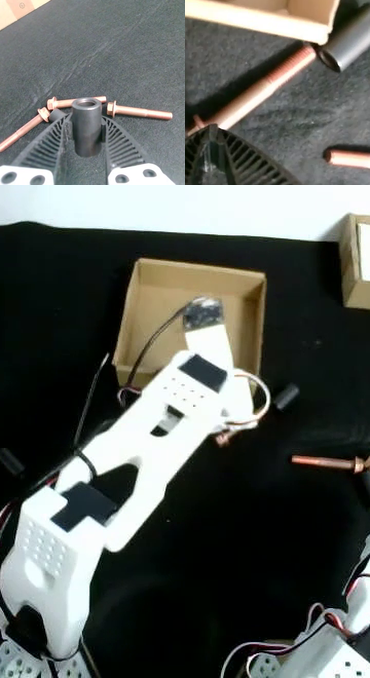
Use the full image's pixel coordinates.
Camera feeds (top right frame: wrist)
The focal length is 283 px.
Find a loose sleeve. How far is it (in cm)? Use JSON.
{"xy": [355, 34], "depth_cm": 13.0}
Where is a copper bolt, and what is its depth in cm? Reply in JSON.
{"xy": [257, 90], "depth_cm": 12.9}
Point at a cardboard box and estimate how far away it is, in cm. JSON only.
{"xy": [310, 5], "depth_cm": 11.6}
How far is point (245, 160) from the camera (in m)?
0.104
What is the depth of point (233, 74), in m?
0.128
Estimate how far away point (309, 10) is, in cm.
11.6
